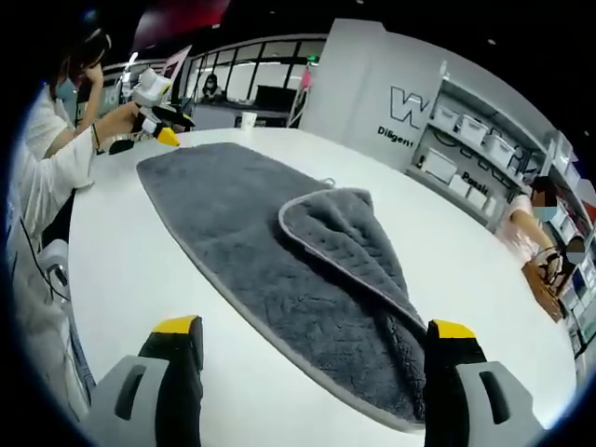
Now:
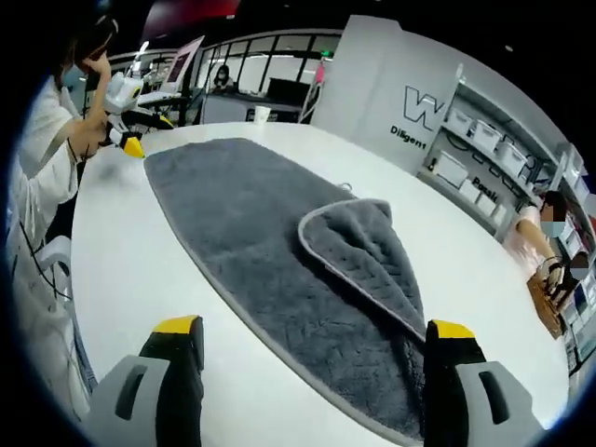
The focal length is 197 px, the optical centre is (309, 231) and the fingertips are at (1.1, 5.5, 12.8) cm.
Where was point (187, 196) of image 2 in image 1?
[177, 194]
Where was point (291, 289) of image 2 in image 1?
[272, 269]
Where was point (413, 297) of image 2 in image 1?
[395, 276]
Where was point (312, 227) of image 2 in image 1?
[292, 214]
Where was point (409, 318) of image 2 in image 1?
[390, 292]
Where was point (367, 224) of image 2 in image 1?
[347, 211]
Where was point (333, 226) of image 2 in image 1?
[314, 214]
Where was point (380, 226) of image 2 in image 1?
[360, 213]
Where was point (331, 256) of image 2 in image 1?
[311, 239]
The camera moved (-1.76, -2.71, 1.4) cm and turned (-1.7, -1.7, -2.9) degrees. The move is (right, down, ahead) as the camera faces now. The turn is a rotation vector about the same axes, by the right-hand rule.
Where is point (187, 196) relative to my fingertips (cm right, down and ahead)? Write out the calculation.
Match in image 1: (177, 194)
Lens distortion: too large to triangulate
Depth ≈ 25.7 cm
Right of the camera ≈ -18.6 cm
Down from the camera ≈ -5.3 cm
From the fingertips = (right, down, depth) − fingertips = (-18.6, -5.3, 25.7) − (1.1, 5.5, 12.8) = (-19.7, -10.8, 12.9) cm
Is that point where the fingertips would close? no
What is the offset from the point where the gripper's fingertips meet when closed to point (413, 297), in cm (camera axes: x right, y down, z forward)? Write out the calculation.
Match in image 1: (395, 276)
Lens distortion: too large to triangulate
Depth ≈ 21.4 cm
Right of the camera ≈ 13.1 cm
Down from the camera ≈ 8.3 cm
From the fingertips = (right, down, depth) − fingertips = (13.1, 8.3, 21.4) − (1.1, 5.5, 12.8) = (12.0, 2.8, 8.6) cm
Is that point where the fingertips would close? no
